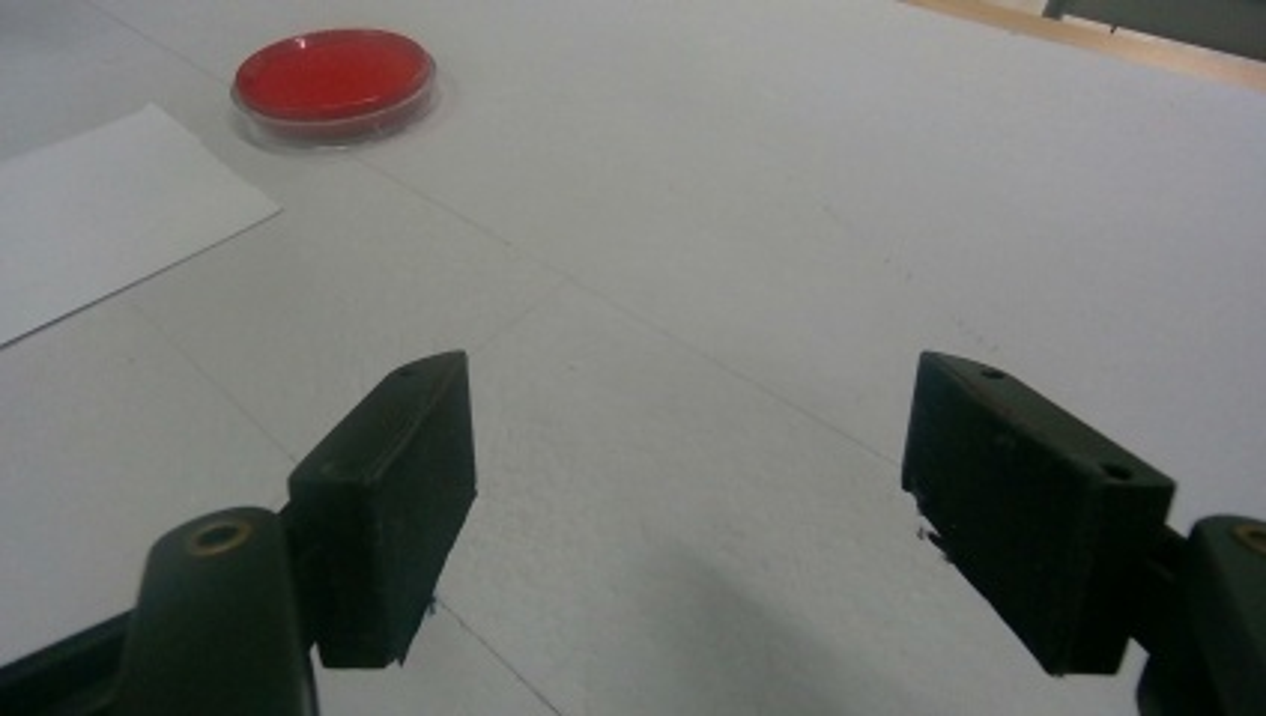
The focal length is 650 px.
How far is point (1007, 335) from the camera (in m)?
0.191
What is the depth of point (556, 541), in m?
0.145
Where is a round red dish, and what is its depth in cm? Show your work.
Position in the image: (326, 76)
Opposite edges: (237, 76), (431, 76)
Size in the image = 431 - 237 = 194 px
Physical size: about 7.7 cm
Distance = focal length * physical size / size in the image = 650 * 7.7 / 194 = 25.8 cm
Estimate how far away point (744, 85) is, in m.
0.295
